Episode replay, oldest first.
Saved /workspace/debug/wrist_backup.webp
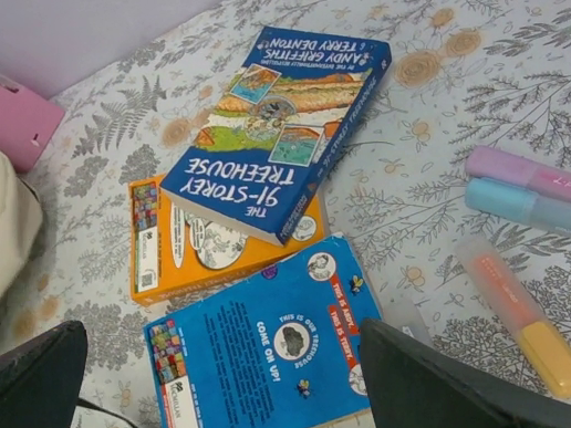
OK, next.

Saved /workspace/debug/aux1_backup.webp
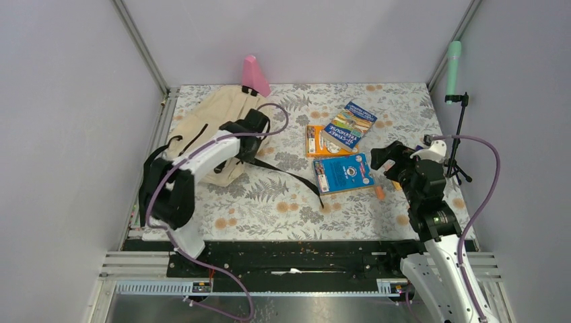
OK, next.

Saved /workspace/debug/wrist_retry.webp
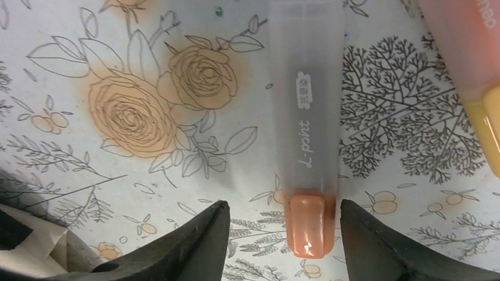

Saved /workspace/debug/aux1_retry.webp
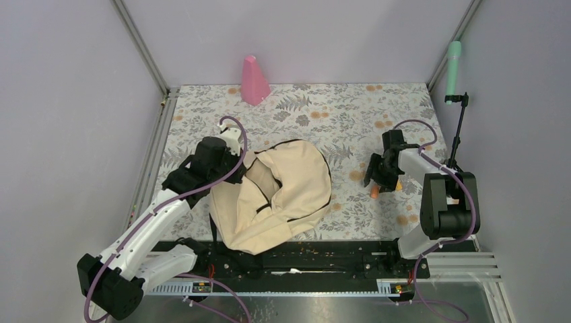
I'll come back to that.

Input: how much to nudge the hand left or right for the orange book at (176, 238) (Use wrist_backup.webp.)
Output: It comes to 4.5 centimetres to the left.
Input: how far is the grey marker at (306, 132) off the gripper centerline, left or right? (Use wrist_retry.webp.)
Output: I'd say 0.8 centimetres to the right.
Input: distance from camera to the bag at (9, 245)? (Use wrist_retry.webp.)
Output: It's roughly 16.6 centimetres from the lens.
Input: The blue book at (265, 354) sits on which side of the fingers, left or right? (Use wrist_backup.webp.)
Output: Going by the photo, right.
